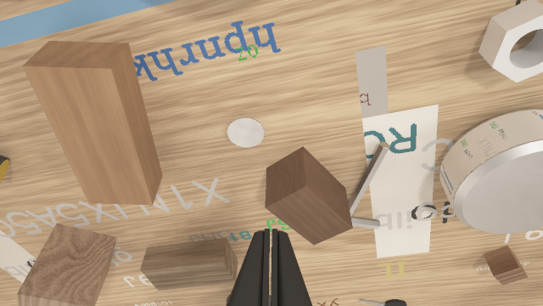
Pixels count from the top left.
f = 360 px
Seen from the wrist camera, the block located at (190, 264) is offset from the fingertips by 0.07 m to the left.
The arm's lateral step to align the jaws with the nut is 0.11 m to the right.
Aligning the TCP with the block located at (68, 269) requires a shift to the left.
Counting only the direction the gripper points, the block located at (68, 269) is ahead of the jaw tips by 0.08 m.
Relative to the end effector, the block located at (307, 197) falls on the right.
